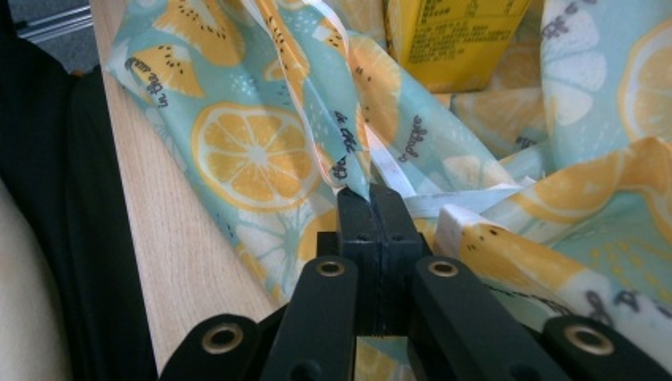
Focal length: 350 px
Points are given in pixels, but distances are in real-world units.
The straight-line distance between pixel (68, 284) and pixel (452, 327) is 20.7 centimetres.
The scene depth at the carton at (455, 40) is 12.8 centimetres.
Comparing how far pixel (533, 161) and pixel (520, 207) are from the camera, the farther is pixel (533, 161).
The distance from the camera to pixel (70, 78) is 25.8 centimetres.
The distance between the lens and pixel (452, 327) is 5.4 centimetres.
